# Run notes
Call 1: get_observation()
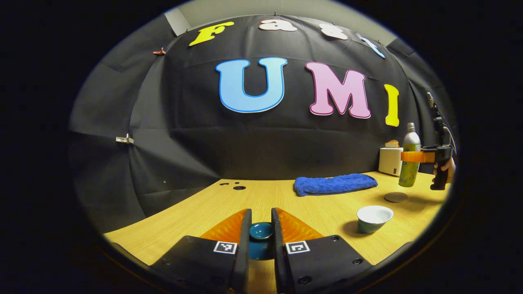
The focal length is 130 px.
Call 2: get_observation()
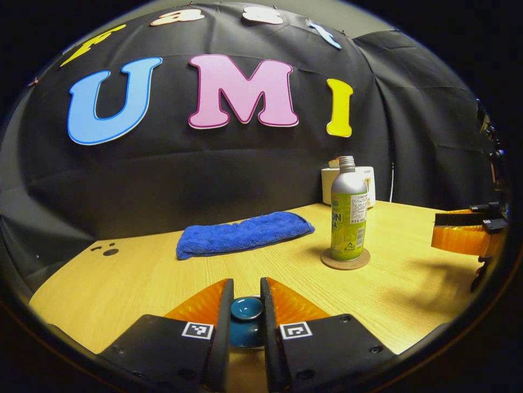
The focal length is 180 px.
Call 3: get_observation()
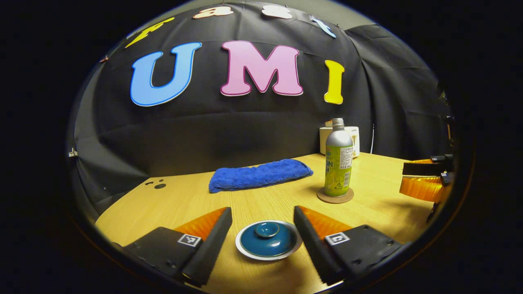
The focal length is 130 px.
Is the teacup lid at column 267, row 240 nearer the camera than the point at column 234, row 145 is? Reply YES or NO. YES.
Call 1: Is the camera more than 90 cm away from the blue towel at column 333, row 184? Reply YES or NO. NO.
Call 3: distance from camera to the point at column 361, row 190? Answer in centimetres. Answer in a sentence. From where the picture was taken, the point at column 361, row 190 is about 24.6 cm away.
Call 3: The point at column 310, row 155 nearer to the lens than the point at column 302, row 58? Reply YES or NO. NO.
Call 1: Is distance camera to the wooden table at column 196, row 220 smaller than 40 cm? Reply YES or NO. YES.
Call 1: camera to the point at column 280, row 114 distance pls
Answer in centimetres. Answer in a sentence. The point at column 280, row 114 is at a depth of 54.2 cm.
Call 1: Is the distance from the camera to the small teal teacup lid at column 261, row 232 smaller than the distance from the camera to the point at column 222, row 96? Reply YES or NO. YES.
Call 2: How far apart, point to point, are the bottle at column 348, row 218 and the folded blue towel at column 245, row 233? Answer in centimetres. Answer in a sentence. A string stretched from the bottle at column 348, row 218 to the folded blue towel at column 245, row 233 would measure 26.2 cm.
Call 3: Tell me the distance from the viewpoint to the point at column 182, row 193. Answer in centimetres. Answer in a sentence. The point at column 182, row 193 sits 36.2 cm from the camera.
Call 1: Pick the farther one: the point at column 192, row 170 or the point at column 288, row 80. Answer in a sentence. Of the two, the point at column 192, row 170 and the point at column 288, row 80, the farther is the point at column 192, row 170.
